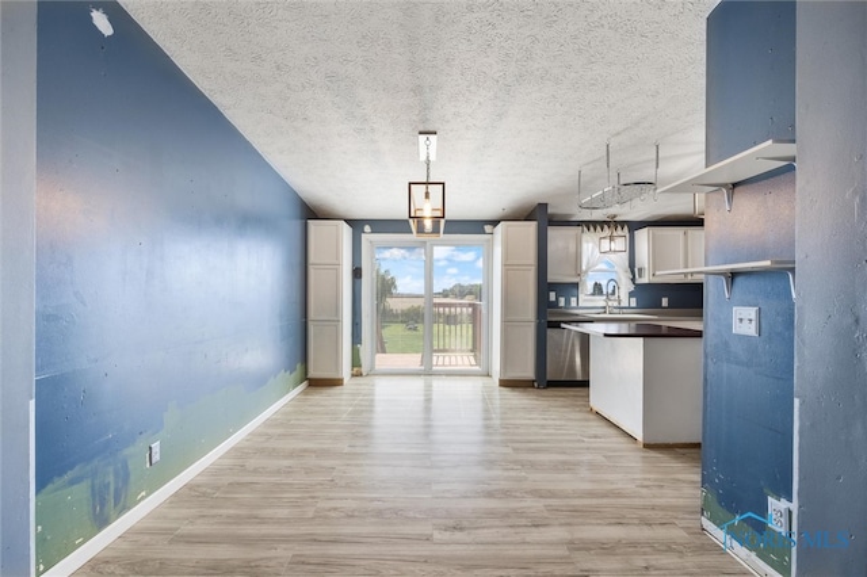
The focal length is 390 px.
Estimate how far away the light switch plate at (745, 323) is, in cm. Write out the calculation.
Edges: (745, 306), (745, 335)
True size ≈ 13.3 cm
Size in the image = 335 - 306 = 29 px
Distance from the camera = focal length × true size / size in the image = 390 × 13.3 / 29 = 178.9 cm
